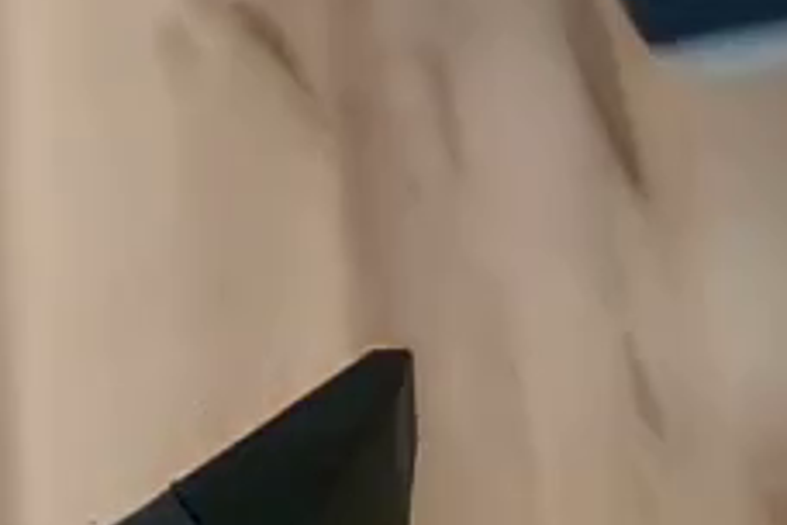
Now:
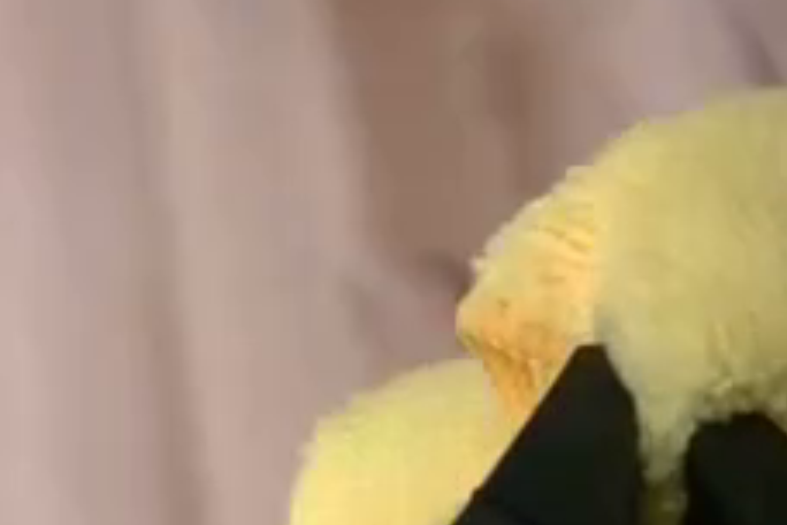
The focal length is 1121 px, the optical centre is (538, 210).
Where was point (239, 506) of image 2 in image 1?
[40, 209]
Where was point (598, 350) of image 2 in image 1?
moved
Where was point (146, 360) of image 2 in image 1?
out of view
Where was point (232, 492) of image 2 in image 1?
[35, 196]
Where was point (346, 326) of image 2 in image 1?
[159, 63]
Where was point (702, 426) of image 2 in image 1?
on the gripper
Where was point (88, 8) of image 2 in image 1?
out of view
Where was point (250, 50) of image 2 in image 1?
out of view
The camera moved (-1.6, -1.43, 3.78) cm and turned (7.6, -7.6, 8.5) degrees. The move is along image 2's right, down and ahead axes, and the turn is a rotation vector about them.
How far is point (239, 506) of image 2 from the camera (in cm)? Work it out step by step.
In image 1: (40, 209)
Lens distortion: small
Corrected for the turn = (40, 209) rotated by (-7.6, 7.6, -8.5) degrees = (220, 415)
Parallax in y = 415 − 506 = -91 px
Pixels from centre = 415 − 210 = 205 px
Depth = (focal length × move down − pixels from centre × move ahead) / parallax = (1121 × (-1.43) − 205 × 3.78) / (-91) = (-1603.03 − 774.9) / (-91) = -2377.93 / (-91) = 26.1 cm
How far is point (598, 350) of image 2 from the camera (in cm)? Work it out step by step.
In image 1: it moved, so can't triangulate
Depth by eye ≈ 10.5 cm
